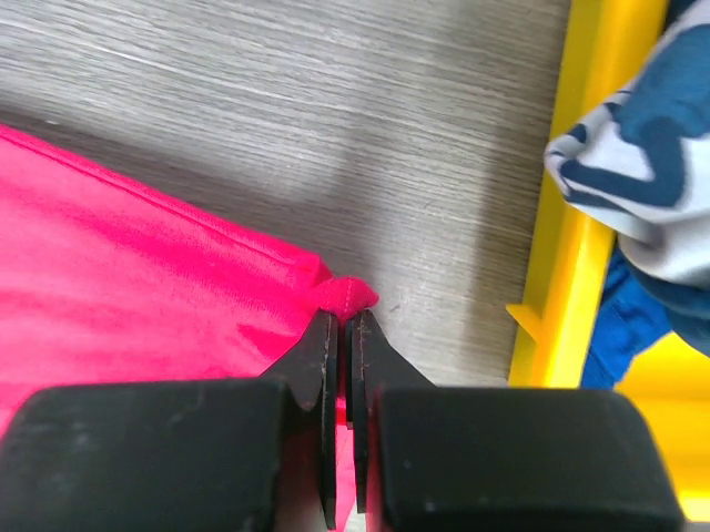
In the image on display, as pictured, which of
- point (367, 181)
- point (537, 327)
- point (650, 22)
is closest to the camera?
point (650, 22)

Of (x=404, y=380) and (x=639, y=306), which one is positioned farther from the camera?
(x=639, y=306)

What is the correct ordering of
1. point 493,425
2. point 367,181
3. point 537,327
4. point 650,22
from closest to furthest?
point 493,425 < point 650,22 < point 537,327 < point 367,181

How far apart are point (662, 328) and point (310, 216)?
0.167 m

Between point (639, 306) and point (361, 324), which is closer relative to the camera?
point (361, 324)

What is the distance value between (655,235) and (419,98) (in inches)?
4.09

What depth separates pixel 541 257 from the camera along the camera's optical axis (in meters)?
0.176

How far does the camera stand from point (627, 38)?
11.3 centimetres

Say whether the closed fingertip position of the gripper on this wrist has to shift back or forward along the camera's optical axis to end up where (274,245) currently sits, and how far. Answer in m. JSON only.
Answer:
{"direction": "forward", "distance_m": 0.025}

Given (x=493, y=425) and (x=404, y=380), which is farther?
(x=404, y=380)

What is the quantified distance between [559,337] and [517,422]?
119 millimetres

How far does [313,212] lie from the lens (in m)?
0.187

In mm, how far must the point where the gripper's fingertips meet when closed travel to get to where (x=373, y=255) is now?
50

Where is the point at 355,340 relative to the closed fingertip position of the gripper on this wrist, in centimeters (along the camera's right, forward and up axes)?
(0.3, -3.7, -0.1)

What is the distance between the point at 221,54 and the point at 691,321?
200mm

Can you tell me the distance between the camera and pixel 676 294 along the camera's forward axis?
0.114 metres

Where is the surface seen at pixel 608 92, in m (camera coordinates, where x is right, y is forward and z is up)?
(0.069, 0.117, 0.047)

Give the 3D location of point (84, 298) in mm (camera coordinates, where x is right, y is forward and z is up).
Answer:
(-117, 185, -14)

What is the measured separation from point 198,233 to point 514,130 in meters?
0.136

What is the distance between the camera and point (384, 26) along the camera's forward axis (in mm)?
168

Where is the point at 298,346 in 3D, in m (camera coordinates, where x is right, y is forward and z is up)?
(-0.014, 0.105, -0.020)

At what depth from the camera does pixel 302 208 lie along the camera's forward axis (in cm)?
18.7

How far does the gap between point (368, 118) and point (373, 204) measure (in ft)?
0.117

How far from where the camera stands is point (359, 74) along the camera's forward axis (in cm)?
17.2

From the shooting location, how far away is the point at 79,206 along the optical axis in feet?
0.566

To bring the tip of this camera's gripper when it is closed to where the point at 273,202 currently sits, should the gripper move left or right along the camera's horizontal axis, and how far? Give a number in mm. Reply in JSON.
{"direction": "left", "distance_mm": 33}

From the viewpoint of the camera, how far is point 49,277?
0.599 feet
